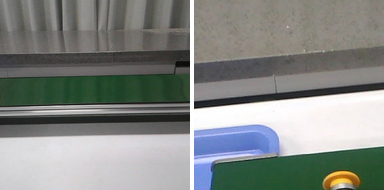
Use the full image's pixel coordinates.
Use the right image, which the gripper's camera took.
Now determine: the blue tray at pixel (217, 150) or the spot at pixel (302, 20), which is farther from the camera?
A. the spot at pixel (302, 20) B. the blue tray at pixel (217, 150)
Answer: A
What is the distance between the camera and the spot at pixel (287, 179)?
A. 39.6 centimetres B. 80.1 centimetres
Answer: A
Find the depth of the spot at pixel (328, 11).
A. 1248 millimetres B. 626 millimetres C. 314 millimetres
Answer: B
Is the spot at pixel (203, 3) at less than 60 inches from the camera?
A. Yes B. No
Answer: A
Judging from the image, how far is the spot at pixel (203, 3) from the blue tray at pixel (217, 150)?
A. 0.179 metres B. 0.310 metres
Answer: B
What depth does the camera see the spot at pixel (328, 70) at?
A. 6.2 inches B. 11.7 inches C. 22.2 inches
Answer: C
